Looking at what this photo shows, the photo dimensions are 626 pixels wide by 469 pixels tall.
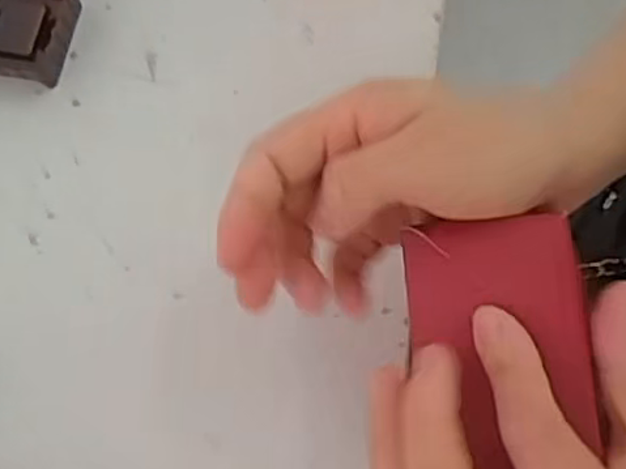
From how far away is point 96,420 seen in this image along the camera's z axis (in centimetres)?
34.1

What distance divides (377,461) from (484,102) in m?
0.118

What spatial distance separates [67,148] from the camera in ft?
1.221

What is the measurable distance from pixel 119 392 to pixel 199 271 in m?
0.064

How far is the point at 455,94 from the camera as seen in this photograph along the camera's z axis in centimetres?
23.5

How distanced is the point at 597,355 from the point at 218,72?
231 millimetres

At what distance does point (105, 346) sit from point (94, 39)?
159 millimetres

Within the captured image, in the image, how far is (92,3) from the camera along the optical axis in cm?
38.7

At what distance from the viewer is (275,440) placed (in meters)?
0.338

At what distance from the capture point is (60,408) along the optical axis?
1.129 ft

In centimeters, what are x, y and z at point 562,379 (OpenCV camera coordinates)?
(7.7, 4.4, 23.3)

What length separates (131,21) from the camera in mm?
383

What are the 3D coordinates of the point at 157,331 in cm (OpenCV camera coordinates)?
(-7.2, 4.4, 35.2)

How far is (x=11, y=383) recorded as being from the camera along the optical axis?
0.348m

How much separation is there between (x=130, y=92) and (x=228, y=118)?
0.053m

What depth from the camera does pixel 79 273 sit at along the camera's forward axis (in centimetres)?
36.1

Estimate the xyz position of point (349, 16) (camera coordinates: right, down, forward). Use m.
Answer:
(0.019, -0.116, 0.380)

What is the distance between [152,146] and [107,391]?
0.386 feet
